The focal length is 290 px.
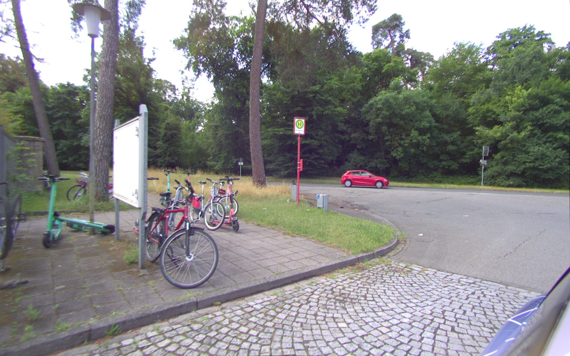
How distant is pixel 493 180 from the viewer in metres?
33.2

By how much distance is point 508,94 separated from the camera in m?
30.6

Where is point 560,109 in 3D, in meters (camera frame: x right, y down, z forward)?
(27.92, -6.30, 29.45)

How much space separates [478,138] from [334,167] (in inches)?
700

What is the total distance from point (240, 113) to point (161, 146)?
12.9 metres

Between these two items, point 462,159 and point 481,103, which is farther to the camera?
point 462,159

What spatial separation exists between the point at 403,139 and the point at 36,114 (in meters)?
34.1

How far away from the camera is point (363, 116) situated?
3857 centimetres

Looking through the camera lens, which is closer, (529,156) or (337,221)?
(337,221)

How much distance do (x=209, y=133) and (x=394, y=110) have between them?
75.5 ft

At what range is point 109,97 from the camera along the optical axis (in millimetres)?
9325

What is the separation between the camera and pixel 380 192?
20.2 metres

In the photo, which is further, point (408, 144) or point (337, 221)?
point (408, 144)

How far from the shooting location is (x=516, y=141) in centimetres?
3084

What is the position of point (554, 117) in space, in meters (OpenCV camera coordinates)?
(27.04, -5.45, 29.14)

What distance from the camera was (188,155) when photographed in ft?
144

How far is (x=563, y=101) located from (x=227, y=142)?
35.2m

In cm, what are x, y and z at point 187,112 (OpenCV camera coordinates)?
(-2256, -1436, 7059)

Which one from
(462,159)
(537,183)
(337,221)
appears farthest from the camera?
(462,159)

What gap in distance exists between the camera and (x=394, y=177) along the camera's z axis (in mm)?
38581

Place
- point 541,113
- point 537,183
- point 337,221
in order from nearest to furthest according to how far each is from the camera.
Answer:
point 337,221 < point 541,113 < point 537,183

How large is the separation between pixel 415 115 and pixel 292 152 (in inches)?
617

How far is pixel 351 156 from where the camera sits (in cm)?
3965
